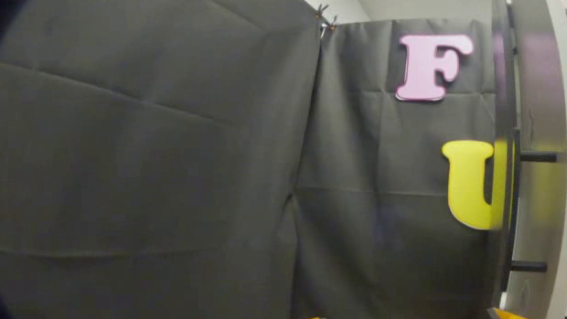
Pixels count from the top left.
> Estimate depth: the spot at pixel (425, 256). Measure in millimeters. A rough figure will do. Tell me briefly.
The camera sees the spot at pixel (425, 256) at a depth of 904 mm.
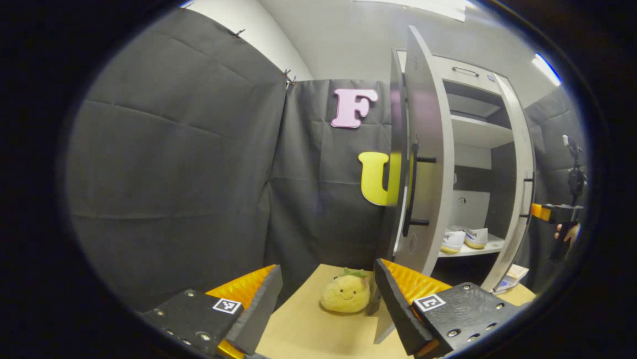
> Estimate depth: the spot at pixel (336, 151). Measure in millimeters. A rough figure will do. Tell me briefly.
The camera sees the spot at pixel (336, 151) at a depth of 1124 mm.
